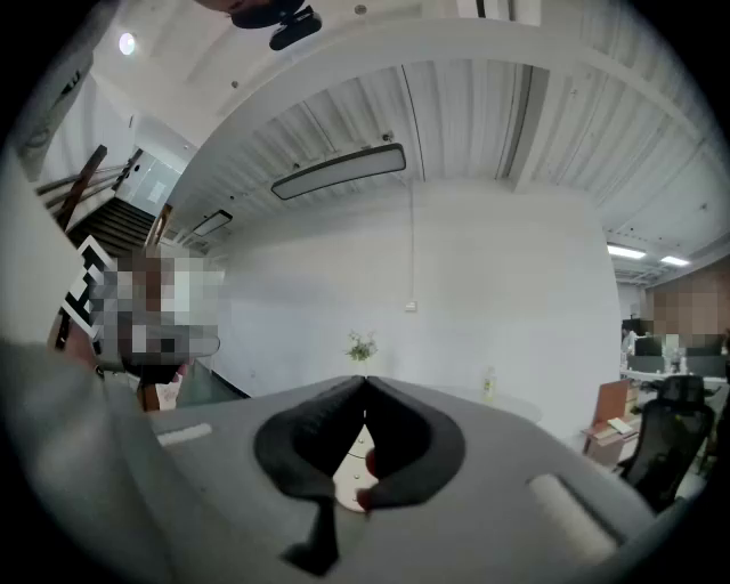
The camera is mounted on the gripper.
[request] Point (505, 172) to point (361, 210), how far, in feet?
[reply] 5.0
[request] Point (503, 254) to point (491, 295), how far, in feet?
[reply] 1.2
[request] Point (292, 253) to point (400, 322), how far, in feet?
[reply] 4.8
[request] How far is point (505, 172) from me, looking through this camera, in feet?
[reply] 3.9
